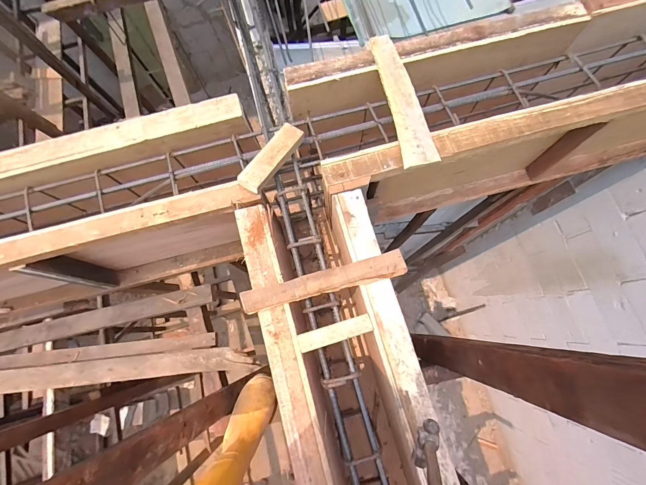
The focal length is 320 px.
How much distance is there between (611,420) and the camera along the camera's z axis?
0.309 m

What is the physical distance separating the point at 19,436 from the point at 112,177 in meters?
0.711

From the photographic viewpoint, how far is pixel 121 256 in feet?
3.125

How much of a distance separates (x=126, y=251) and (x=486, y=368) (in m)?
0.980

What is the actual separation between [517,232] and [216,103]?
2.086m

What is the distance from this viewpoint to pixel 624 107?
737mm

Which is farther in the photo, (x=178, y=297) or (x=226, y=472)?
(x=178, y=297)

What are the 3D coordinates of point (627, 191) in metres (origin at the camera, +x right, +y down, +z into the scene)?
(1.282, -0.214, 1.331)

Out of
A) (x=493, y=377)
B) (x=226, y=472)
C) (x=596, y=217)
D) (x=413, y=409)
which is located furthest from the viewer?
(x=596, y=217)

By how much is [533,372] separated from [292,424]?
419mm

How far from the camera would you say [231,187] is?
71.7 cm

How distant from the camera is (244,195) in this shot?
2.370 feet

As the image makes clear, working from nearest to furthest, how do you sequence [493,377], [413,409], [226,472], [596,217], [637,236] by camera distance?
[493,377] < [413,409] < [226,472] < [637,236] < [596,217]

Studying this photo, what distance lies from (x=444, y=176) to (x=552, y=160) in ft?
1.011

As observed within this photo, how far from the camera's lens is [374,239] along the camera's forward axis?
68.8 cm

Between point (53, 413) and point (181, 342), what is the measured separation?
42.6cm

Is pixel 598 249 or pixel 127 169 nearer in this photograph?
pixel 127 169

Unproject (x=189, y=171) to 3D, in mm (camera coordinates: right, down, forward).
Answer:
(-336, -178, 796)

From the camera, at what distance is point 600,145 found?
41.82 inches

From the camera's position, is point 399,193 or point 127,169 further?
point 399,193

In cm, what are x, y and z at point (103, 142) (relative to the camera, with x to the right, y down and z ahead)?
(-52.8, -24.1, 76.1)

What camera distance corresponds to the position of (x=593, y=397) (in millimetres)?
328

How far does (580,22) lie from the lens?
80.2 cm
